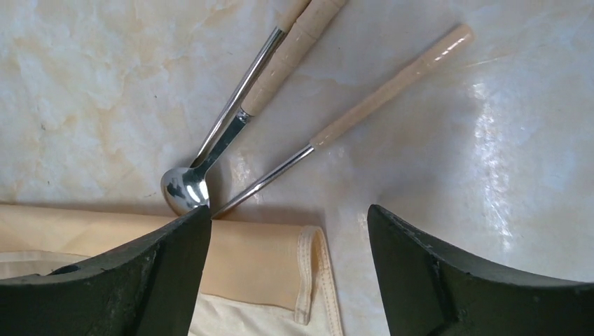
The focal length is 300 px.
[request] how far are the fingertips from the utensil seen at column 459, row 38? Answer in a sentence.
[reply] That's about 104mm.
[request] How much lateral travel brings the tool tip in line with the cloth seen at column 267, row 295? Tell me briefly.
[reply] Roughly 15mm to the left.
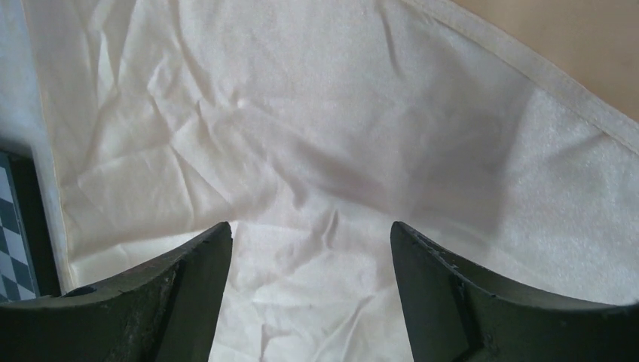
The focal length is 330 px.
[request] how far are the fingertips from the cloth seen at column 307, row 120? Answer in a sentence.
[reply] That's about 60mm.
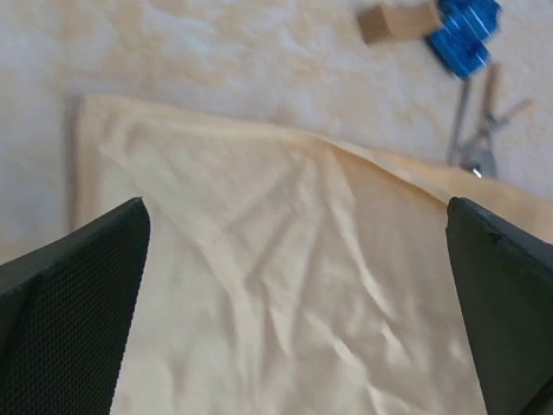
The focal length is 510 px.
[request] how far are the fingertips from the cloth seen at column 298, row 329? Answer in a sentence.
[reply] That's about 161mm.
